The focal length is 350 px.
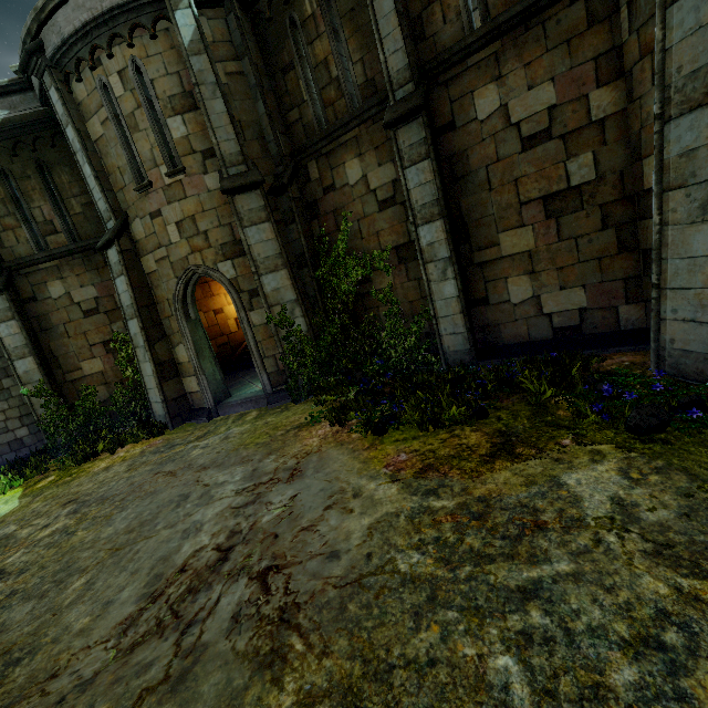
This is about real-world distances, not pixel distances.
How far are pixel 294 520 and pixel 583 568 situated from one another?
292 cm

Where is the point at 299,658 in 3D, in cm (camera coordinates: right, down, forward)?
(-40, 224, 260)

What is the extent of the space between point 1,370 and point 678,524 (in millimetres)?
15632

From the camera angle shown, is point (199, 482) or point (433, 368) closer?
point (199, 482)

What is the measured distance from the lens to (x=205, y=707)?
2418 millimetres

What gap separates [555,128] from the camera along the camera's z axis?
603 cm

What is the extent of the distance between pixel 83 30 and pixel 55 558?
10.9 metres

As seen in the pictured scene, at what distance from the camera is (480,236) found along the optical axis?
7.12 m

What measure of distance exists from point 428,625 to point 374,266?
289 inches

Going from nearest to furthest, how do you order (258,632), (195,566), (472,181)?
(258,632) → (195,566) → (472,181)

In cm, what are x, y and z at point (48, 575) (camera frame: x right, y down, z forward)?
(-404, 293, 467)

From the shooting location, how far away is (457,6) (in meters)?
6.34

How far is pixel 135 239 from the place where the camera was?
968cm

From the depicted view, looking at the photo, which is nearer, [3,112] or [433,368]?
[433,368]

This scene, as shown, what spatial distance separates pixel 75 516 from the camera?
20.3 ft

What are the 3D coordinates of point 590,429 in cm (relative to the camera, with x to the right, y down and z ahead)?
(280, 90, 420)

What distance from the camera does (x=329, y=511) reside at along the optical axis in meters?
4.19

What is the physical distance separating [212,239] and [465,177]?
6.15 m

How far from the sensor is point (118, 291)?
32.3 feet

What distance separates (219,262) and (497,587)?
8866 millimetres

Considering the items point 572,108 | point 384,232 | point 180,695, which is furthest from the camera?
point 384,232

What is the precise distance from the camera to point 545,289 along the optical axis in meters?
6.72

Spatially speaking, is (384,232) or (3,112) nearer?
(384,232)
